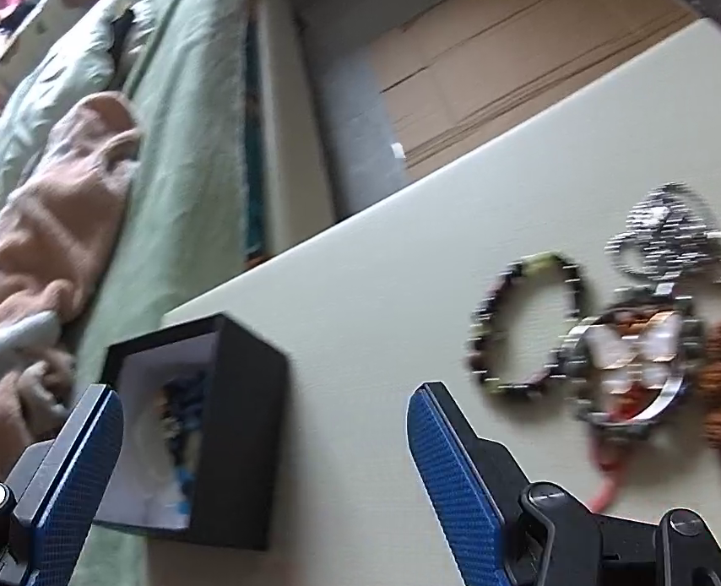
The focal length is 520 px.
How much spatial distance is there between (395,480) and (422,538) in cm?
3.2

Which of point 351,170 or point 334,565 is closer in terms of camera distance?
point 334,565

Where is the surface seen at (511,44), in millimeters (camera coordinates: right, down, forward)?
(334, -504, 969)

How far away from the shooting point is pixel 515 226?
25.9cm

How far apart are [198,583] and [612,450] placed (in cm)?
22.1

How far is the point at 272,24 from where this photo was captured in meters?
1.118

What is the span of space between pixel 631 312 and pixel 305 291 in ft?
0.630

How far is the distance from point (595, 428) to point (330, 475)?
129mm

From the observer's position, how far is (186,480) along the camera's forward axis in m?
0.274

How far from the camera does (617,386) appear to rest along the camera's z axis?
18.8 centimetres

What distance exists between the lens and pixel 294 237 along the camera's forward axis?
2.231 ft

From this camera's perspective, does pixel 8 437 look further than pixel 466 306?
Yes

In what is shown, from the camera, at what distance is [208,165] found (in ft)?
1.846

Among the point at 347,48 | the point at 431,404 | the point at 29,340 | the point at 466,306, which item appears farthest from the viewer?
the point at 347,48

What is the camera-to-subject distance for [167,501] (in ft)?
0.904

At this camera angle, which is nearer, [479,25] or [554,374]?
[554,374]

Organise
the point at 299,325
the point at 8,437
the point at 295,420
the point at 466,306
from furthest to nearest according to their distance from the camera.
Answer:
the point at 8,437 → the point at 299,325 → the point at 295,420 → the point at 466,306

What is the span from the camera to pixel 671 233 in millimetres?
202

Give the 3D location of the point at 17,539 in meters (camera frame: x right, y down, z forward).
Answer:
(-0.052, 0.041, 0.063)

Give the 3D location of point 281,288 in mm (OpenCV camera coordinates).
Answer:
(-51, -3, 333)

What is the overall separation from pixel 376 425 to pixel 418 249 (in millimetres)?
98

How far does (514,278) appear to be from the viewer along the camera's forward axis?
0.804 ft

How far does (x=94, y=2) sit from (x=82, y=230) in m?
1.385
